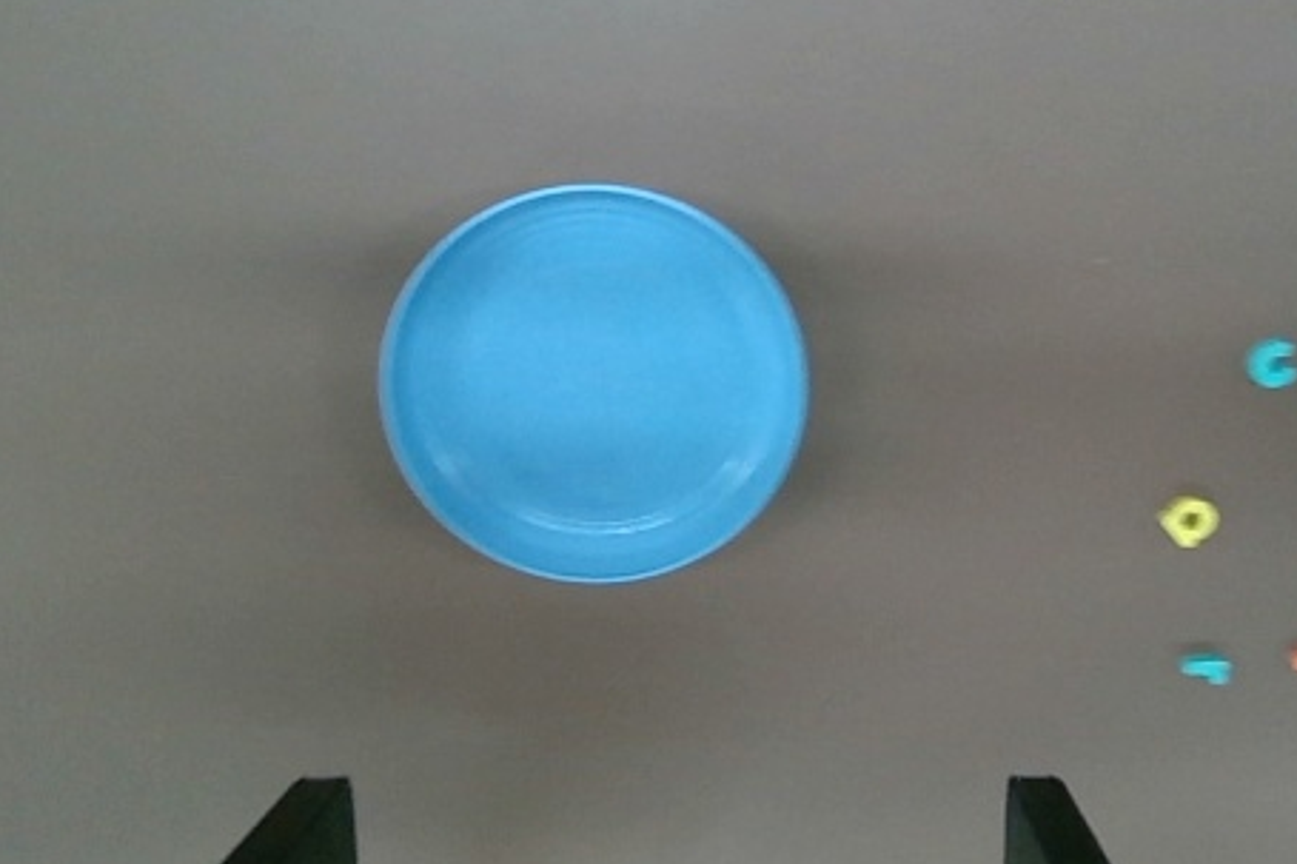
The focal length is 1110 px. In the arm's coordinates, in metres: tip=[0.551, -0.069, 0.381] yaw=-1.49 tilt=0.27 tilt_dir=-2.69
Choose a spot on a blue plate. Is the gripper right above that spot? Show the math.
Blue plate: at (594, 363)
Going straight down, the gripper lands at: (648, 250)
Gap right in the image ~ -0.029 m
Gap up in the image ~ -0.054 m
Image right, in the arm's axes = (cos(yaw), sin(yaw)) = (cos(-1.49), sin(-1.49)) = (0.081, -0.997)
Image up, in the arm's axes = (-sin(yaw), cos(yaw)) = (0.997, 0.081)
Move = gap right * image right + gap up * image up = -0.029 * (0.081, -0.997) + (-0.054) * (0.997, 0.081) = (-0.056, 0.025) m
Goal = tip + move = (0.551, -0.069) + (-0.056, 0.025) = (0.495, -0.044) m
Length of the move = sqrt((-0.056)**2 + 0.025**2) = 0.061 m
Lined up (within 0.02 m)? 0.061 >= 0.02, so no
